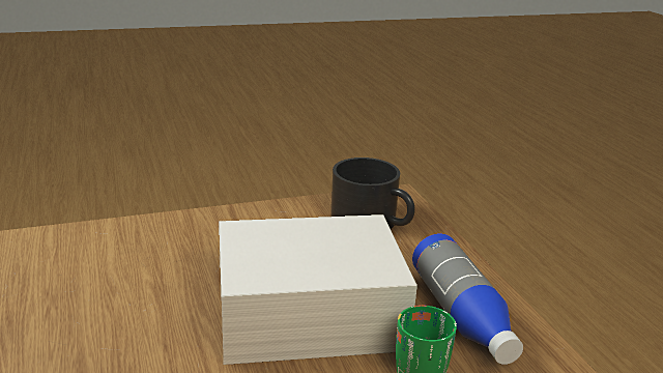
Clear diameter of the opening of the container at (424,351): 2 inches
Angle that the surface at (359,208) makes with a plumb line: 0°
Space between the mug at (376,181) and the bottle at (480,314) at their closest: 3 inches
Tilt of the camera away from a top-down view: 64°
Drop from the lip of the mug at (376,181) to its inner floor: 3 inches
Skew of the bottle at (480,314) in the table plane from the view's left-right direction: 75°
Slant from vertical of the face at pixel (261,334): 0°
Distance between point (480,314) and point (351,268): 5 inches
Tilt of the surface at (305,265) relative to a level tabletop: 0°
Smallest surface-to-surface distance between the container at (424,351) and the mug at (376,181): 9 inches
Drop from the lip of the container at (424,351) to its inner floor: 2 inches
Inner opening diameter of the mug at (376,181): 3 inches
